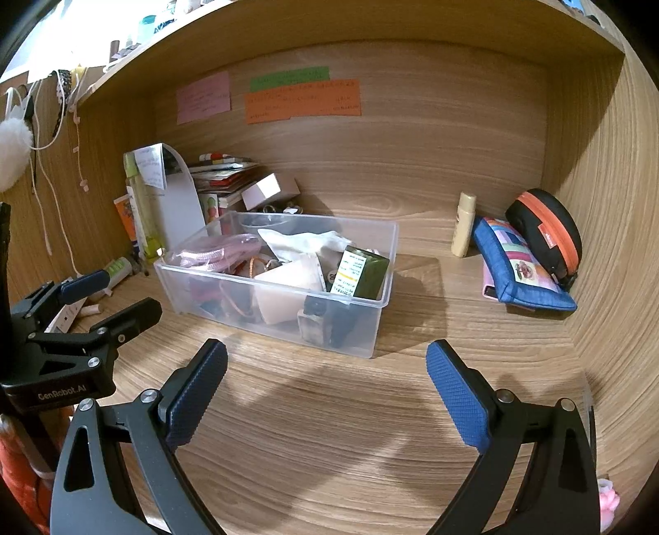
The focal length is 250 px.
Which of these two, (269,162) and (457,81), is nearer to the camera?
(457,81)

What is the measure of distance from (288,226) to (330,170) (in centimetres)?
13.2

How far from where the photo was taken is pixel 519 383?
0.173m

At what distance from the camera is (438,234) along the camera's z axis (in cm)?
40.6

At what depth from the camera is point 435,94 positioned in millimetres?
284

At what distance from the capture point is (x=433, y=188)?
369 millimetres

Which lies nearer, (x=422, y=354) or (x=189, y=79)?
(x=422, y=354)

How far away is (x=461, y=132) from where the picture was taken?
0.304 m

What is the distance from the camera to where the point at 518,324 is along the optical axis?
0.236 metres

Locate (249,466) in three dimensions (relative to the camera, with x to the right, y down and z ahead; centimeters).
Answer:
(-5.5, 14.1, 14.2)

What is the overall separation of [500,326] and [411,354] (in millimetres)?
120

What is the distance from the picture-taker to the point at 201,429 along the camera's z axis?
0.164m

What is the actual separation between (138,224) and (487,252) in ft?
1.824

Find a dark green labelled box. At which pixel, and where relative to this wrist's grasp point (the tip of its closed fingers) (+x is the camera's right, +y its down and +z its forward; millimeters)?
[366, 275], offset (33, -36, 78)

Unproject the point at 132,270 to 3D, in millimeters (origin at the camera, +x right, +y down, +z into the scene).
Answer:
(-358, -7, 374)

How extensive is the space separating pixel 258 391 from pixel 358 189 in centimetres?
33.9

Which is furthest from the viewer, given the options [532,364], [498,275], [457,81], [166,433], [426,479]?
[457,81]

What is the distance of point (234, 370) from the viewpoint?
0.719 feet
